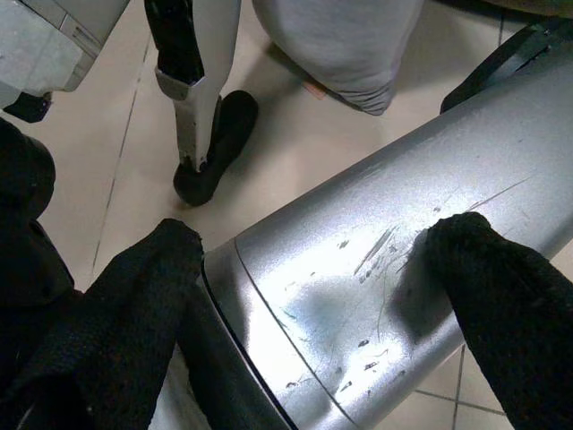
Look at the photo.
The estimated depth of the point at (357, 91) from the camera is 19.8 inches.
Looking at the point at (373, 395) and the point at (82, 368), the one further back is the point at (373, 395).
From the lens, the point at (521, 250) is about 3.0 inches away.
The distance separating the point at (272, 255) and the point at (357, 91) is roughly 17.6 inches.
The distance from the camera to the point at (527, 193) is 4.5 inches.
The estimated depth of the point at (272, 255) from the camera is 4.1 inches.
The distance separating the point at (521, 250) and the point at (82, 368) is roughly 3.3 inches.
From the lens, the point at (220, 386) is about 3.9 inches away.
